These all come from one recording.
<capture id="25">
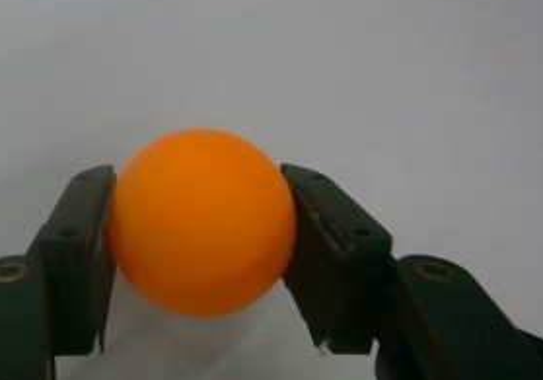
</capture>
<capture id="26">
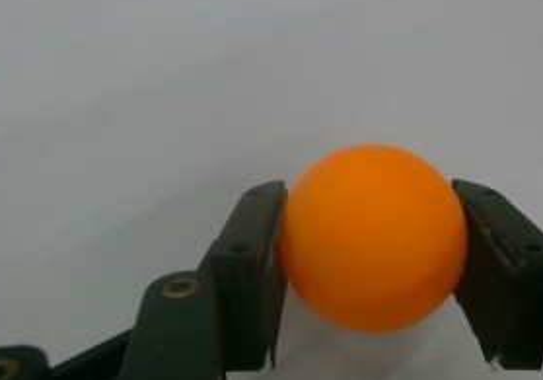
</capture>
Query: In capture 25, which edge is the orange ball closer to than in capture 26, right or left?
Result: Left
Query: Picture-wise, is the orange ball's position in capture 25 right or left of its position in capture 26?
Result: Left
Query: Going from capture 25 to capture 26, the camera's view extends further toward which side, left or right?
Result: Left
